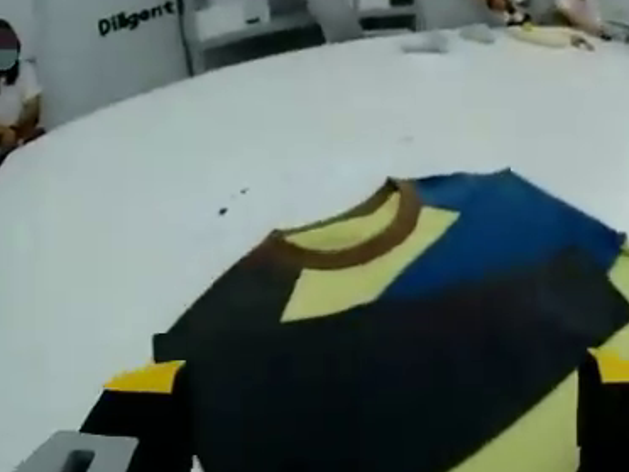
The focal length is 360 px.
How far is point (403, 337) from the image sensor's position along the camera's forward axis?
0.668ft

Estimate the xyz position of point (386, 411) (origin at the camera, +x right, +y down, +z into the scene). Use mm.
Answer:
(33, 93, 170)

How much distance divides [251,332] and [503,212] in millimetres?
219

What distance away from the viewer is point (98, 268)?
0.293 meters

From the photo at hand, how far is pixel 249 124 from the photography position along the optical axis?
487 mm

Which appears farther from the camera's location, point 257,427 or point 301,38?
point 301,38

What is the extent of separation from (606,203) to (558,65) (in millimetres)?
625

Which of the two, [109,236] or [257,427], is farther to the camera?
[109,236]

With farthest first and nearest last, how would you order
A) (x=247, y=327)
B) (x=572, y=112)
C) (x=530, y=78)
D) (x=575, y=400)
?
(x=530, y=78)
(x=572, y=112)
(x=247, y=327)
(x=575, y=400)

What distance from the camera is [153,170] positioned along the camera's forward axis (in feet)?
1.380

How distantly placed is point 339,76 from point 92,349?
58.6 cm

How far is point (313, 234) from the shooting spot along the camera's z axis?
0.282m

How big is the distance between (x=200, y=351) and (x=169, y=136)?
0.388 m

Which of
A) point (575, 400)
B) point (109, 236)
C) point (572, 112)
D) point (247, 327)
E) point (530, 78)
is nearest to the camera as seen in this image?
point (575, 400)

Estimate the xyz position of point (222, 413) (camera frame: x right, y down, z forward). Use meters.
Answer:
(-0.055, 0.099, 0.181)

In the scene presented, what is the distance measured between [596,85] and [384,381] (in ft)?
2.472

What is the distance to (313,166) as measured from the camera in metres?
0.376

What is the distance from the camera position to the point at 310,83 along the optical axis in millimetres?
604

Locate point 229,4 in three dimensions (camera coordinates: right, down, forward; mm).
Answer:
(-535, -1243, 1656)

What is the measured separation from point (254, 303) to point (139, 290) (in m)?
0.106

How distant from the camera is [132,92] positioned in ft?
6.662

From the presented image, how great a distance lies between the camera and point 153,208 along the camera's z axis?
1.157ft
